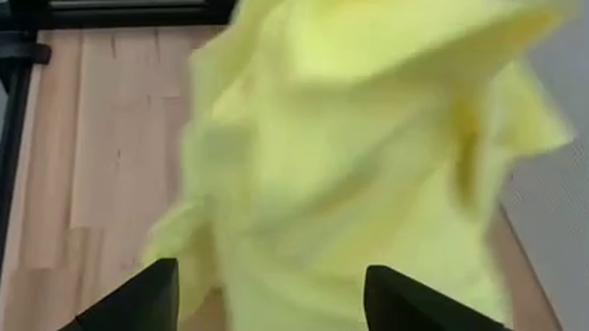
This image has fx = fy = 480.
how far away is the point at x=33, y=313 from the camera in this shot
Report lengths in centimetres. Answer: 34.8 cm
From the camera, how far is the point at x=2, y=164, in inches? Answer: 16.7 in
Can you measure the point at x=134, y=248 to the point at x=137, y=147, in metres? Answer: 0.112 m
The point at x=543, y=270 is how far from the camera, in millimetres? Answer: 438 mm
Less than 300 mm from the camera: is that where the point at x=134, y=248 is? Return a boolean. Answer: false
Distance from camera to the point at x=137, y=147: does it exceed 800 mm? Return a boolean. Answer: false
